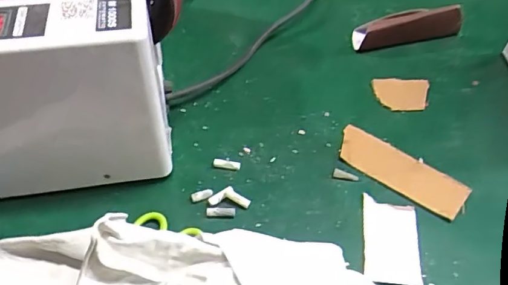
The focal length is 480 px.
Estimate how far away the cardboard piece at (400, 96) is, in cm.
46.9
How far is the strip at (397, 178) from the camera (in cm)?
41.1
